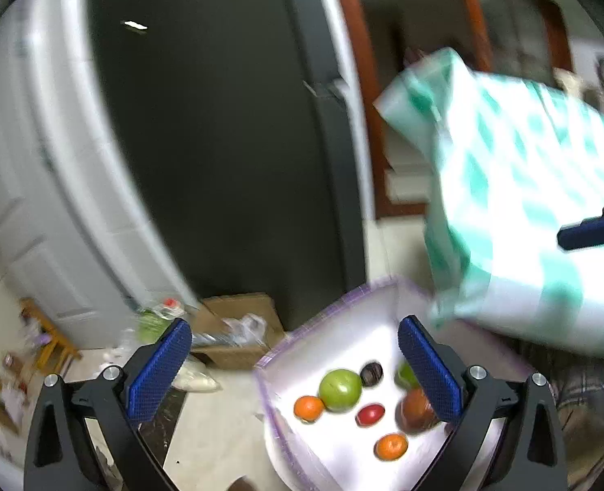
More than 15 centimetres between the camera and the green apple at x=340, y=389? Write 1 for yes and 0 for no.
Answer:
1
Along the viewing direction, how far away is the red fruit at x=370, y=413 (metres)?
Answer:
0.283 metres from the camera.
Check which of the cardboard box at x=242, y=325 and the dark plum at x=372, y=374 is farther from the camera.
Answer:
The cardboard box sits farther back.
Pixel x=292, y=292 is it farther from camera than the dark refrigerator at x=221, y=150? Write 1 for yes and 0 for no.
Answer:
1
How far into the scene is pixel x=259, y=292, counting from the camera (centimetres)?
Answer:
It's roughly 84.7 centimetres from the lens.
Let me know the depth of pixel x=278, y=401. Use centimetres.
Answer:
Roughly 34.4 centimetres.
